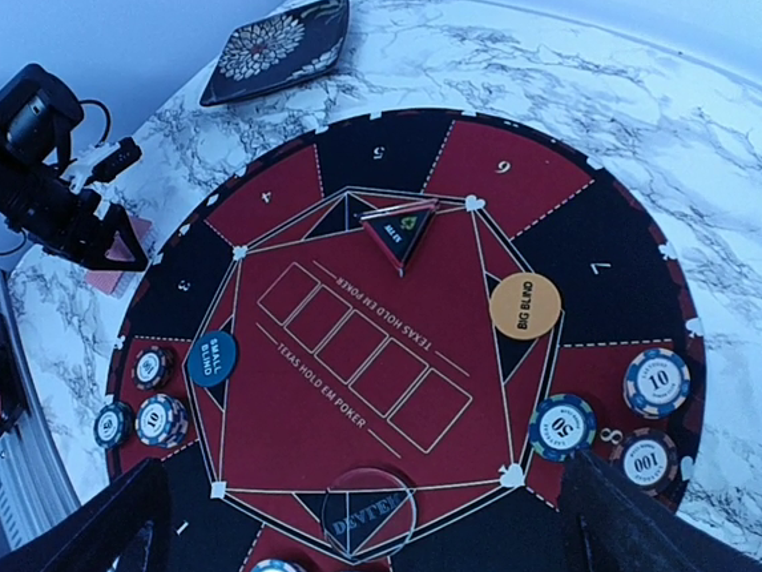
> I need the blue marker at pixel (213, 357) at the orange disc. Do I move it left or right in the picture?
right
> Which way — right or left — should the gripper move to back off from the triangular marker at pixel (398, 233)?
left
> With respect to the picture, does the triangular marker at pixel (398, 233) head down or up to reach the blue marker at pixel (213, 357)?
down
